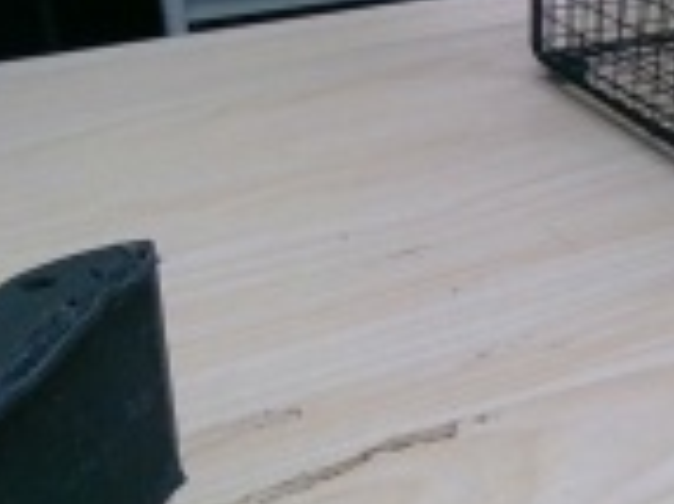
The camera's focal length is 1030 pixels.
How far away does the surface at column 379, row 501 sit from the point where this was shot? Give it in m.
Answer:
0.22
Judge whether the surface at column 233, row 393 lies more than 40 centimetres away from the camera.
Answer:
No.
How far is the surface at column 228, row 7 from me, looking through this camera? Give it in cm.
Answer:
181
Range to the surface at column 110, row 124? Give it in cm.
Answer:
42
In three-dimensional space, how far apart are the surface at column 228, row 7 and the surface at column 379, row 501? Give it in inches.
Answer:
66
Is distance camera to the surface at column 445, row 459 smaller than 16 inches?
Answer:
Yes.
